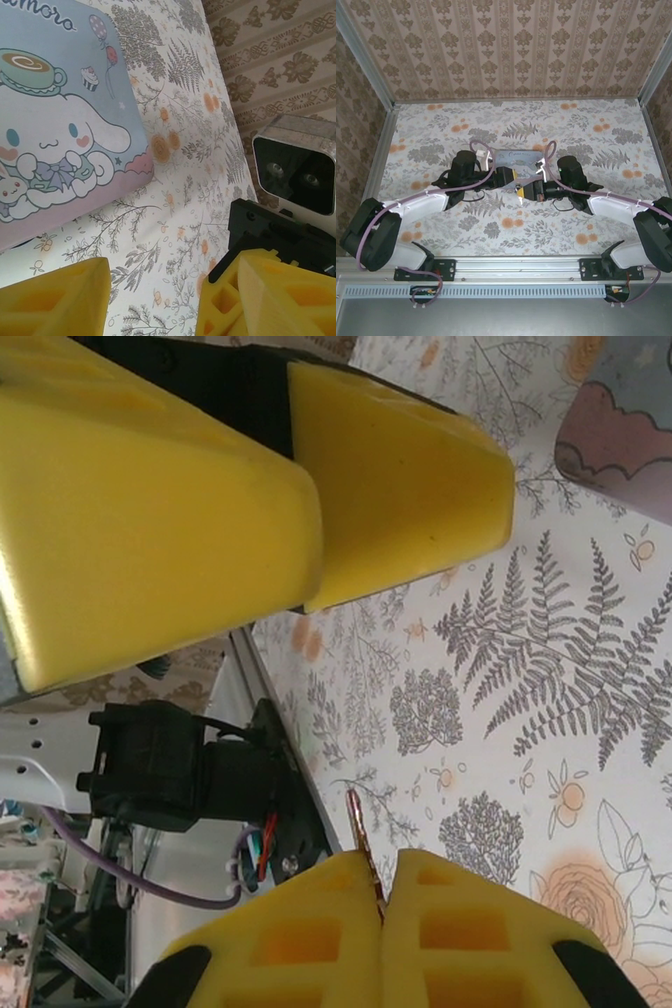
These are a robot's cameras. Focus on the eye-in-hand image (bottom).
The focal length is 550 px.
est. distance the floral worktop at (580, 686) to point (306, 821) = 24 centimeters.
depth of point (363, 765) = 36 centimeters.
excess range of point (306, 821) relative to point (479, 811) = 15 centimeters.
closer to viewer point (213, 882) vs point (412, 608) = Point (412, 608).
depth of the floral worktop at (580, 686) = 22 centimeters.
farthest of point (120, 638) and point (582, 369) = Point (582, 369).
